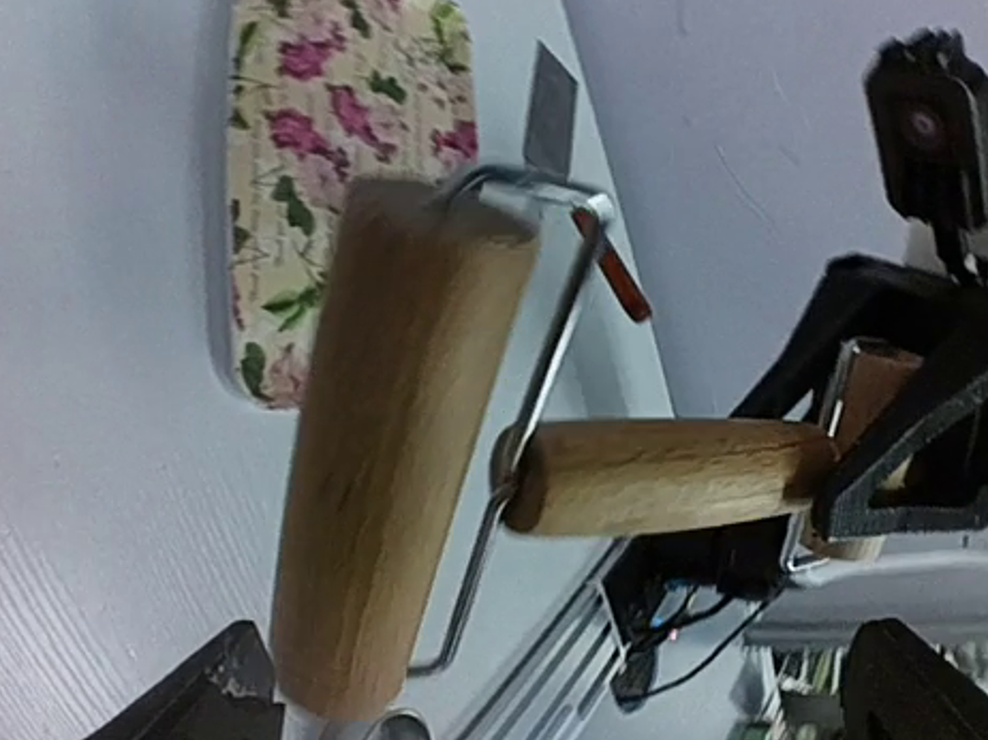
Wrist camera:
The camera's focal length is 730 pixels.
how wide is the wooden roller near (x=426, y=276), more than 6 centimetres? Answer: No
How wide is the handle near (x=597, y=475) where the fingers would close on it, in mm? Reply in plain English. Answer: Measured across, the handle near (x=597, y=475) comes to 24 millimetres.
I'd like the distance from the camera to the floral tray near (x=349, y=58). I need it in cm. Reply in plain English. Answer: The depth of the floral tray near (x=349, y=58) is 43.5 centimetres.
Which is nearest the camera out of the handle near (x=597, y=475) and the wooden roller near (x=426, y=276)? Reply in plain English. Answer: The handle near (x=597, y=475) and the wooden roller near (x=426, y=276) differ in depth, and the closer of them is the wooden roller.
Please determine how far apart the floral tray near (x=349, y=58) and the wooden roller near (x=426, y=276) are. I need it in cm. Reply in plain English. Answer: Measured in 3D, the distance from the floral tray near (x=349, y=58) to the wooden roller near (x=426, y=276) is 39.0 centimetres.
